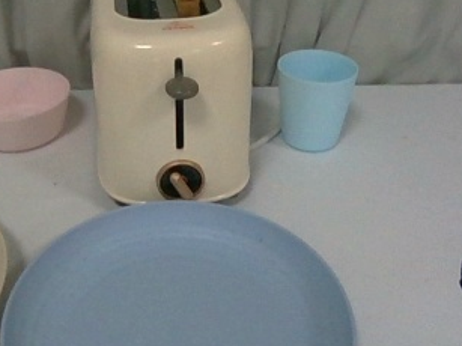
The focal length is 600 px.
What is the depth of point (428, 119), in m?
0.65
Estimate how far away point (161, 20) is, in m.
0.47
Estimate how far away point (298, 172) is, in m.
0.57
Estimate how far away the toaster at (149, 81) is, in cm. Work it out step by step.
True span ≈ 12.6 cm
Edges: (93, 83), (251, 80)
Span in the image = √((251 - 93)² + (83 - 80)²) = 158 px
Distance from the camera = focal length × true span / span in the image = 600 × 12.6 / 158 = 47.8 cm
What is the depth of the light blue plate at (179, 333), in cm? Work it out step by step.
True span ≈ 22.3 cm
Edges: (2, 338), (354, 338)
Span in the image = 354 - 2 = 352 px
Distance from the camera = focal length × true span / span in the image = 600 × 22.3 / 352 = 38.0 cm
